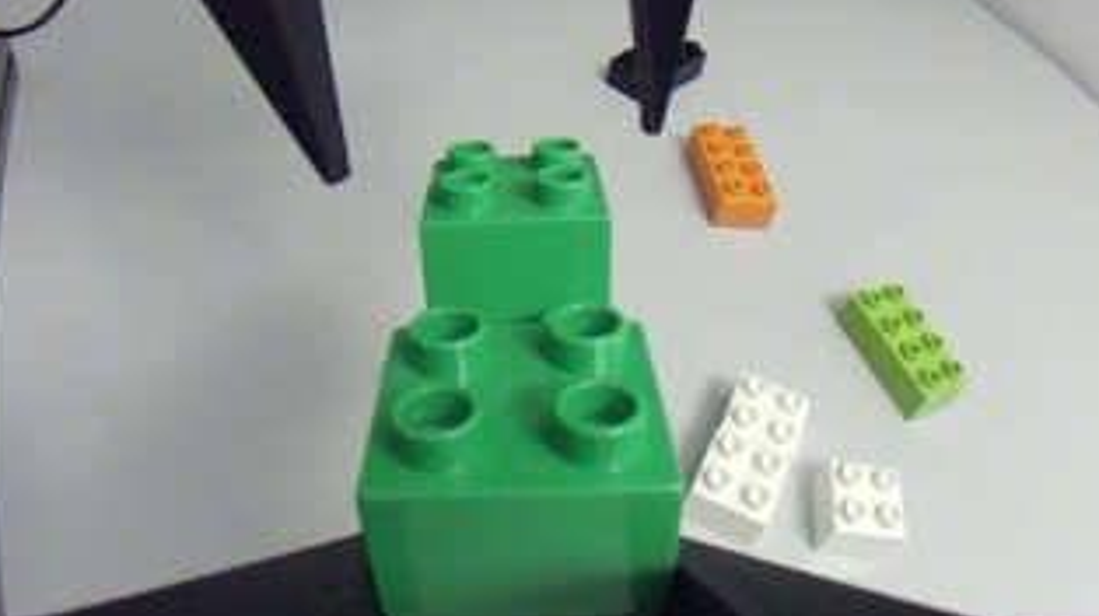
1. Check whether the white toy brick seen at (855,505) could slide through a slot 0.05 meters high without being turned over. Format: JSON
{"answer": true}
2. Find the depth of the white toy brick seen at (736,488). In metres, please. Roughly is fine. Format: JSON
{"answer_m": 0.28}
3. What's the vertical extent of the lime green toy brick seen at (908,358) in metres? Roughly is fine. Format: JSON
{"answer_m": 0.02}
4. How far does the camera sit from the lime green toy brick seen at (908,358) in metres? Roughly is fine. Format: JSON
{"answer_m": 0.33}
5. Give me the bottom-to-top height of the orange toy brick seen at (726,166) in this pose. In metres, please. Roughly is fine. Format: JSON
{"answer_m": 0.02}
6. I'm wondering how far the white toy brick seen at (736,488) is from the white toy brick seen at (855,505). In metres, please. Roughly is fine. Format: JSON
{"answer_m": 0.05}
